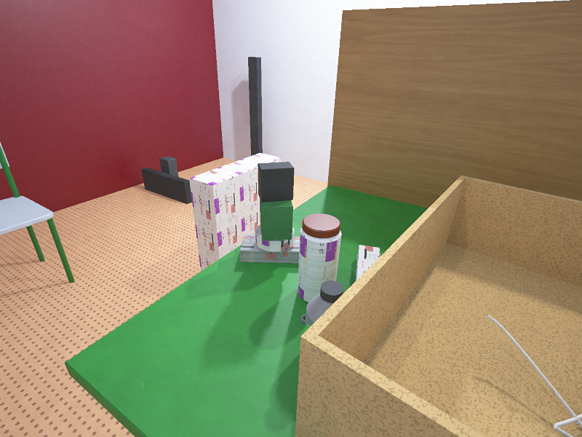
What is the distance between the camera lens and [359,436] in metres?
0.288

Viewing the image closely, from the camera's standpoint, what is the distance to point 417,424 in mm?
238

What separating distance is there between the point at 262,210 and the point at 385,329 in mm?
301

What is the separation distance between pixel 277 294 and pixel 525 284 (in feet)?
1.638

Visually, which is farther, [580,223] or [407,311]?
[580,223]

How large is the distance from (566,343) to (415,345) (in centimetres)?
24.7

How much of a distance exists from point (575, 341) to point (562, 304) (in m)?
0.098

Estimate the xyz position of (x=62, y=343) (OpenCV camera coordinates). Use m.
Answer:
(-1.091, 0.597, 1.519)

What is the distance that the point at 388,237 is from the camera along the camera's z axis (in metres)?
0.796

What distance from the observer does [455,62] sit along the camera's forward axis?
790mm

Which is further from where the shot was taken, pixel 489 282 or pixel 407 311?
pixel 489 282

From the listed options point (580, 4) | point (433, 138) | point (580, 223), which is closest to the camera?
point (580, 223)

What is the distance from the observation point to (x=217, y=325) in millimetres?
525

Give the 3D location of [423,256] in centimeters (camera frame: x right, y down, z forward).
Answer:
(24.4, 6.9, 58.8)

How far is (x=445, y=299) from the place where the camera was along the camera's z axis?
1.940 feet

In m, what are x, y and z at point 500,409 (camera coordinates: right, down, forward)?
(0.269, 0.245, 0.407)

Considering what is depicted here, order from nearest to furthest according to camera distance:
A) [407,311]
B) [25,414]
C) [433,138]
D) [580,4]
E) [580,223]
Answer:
[407,311] → [580,223] → [580,4] → [433,138] → [25,414]

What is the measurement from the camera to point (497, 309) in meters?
0.571

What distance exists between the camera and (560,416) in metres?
0.402

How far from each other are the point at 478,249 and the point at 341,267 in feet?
1.091

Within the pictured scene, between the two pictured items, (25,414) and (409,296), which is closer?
(409,296)

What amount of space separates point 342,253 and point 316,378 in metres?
0.441

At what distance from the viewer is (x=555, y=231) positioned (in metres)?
0.632
